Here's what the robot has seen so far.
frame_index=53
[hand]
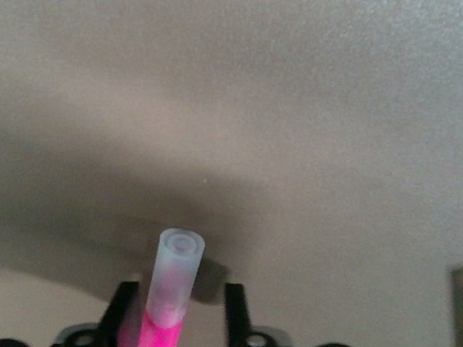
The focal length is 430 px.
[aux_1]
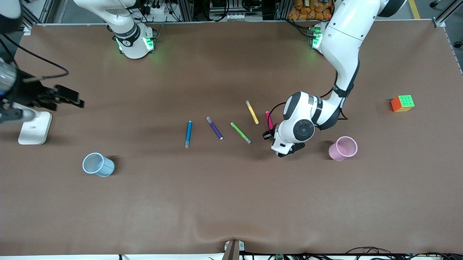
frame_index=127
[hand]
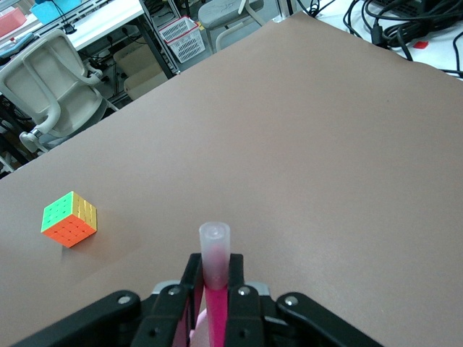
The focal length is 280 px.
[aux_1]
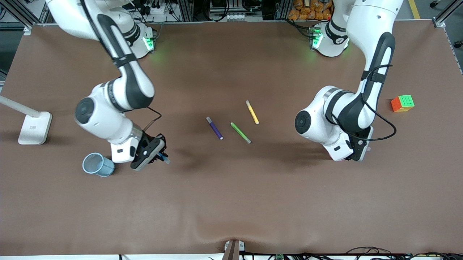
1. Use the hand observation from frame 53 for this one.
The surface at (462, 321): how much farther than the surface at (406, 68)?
56 millimetres
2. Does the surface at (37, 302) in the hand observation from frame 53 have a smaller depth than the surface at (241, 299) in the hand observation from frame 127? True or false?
false
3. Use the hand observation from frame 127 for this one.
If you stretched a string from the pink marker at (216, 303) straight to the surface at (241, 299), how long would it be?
50 millimetres
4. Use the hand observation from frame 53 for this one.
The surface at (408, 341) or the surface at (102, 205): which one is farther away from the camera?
the surface at (408, 341)
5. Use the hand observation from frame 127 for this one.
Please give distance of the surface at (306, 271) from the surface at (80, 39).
1841 millimetres
